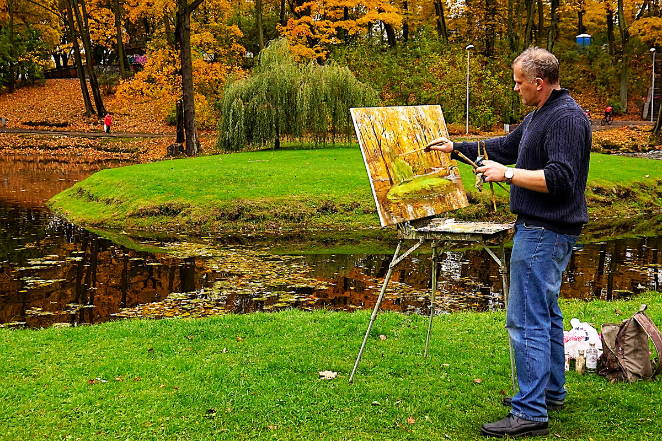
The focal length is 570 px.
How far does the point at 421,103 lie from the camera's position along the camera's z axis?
30688 millimetres

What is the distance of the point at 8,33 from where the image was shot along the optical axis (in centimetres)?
3962

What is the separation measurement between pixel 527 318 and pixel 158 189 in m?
12.6

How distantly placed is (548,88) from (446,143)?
858 millimetres

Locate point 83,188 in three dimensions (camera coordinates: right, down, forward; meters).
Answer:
(-7.17, -0.92, 16.56)

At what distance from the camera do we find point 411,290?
8.55 metres

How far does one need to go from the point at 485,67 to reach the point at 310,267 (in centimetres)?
2832

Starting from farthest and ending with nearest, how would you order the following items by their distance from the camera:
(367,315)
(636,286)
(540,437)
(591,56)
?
1. (591,56)
2. (636,286)
3. (367,315)
4. (540,437)

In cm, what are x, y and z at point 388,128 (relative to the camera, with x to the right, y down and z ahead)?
(48, -77, 477)

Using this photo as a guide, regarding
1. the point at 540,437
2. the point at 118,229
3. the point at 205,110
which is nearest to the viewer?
the point at 540,437

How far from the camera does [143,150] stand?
28906 millimetres

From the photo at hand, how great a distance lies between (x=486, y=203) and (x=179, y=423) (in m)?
11.2

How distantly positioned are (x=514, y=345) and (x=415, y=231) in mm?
1177

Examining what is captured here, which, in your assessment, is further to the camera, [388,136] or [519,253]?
[388,136]

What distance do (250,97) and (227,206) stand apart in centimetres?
690

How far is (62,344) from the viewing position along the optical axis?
5398mm

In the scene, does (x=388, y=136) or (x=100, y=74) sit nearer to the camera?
(x=388, y=136)

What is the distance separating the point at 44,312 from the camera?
296 inches

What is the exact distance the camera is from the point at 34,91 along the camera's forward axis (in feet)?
137

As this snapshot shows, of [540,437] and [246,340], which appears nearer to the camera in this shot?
[540,437]

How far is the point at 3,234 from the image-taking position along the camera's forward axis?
12391mm

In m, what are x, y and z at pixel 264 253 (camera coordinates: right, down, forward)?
(-1.27, 0.64, 10.89)

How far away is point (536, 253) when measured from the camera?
3469mm
